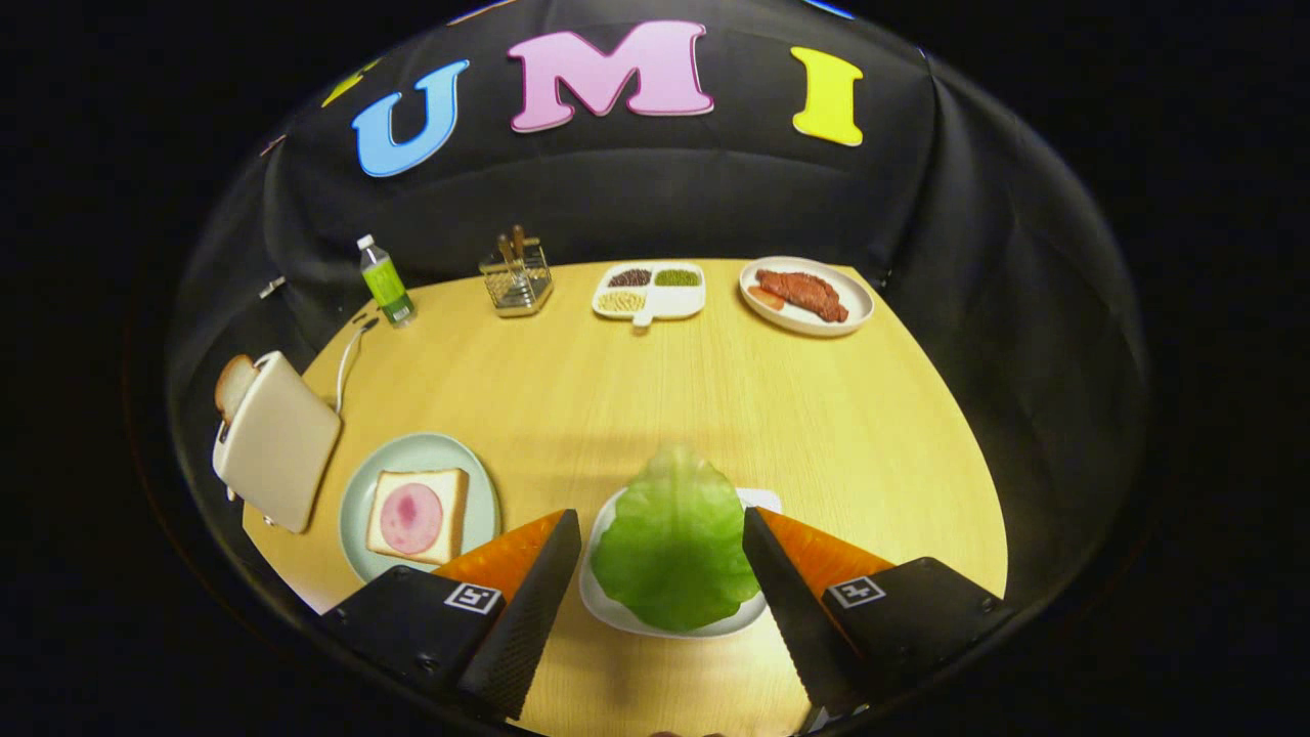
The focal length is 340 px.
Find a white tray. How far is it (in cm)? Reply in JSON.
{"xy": [675, 303], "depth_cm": 45.1}
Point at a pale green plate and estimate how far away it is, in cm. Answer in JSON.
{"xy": [425, 451], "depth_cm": 27.4}
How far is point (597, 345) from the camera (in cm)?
41.8
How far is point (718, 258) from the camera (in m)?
0.663
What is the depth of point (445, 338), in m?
0.461
